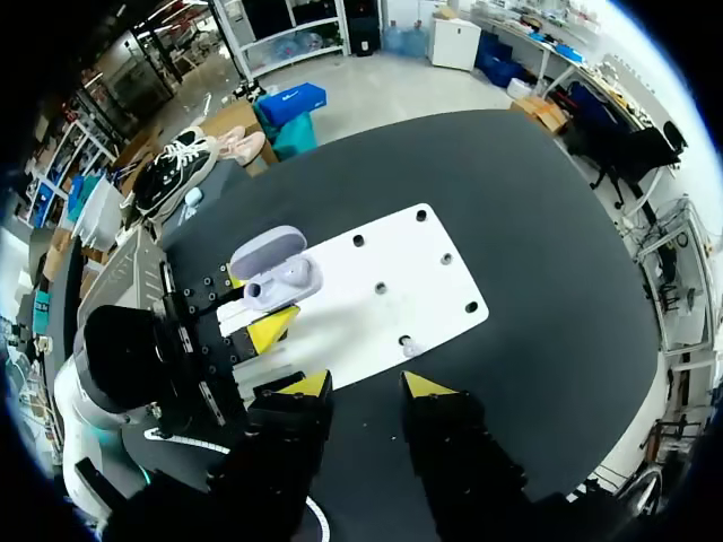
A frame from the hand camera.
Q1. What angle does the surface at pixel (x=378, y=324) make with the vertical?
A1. About 90 degrees

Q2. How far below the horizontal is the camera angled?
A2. About 70 degrees

